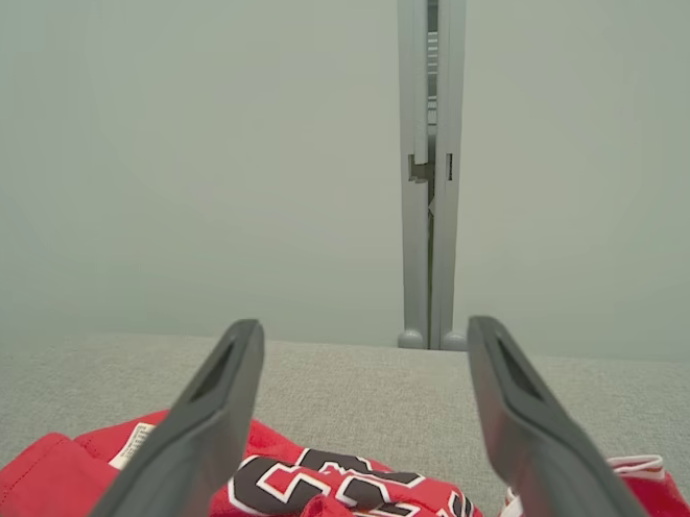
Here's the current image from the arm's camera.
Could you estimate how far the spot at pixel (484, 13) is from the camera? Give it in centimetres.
It's about 61.3 cm away.

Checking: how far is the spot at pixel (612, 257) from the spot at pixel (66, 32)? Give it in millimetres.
I get 805 mm.

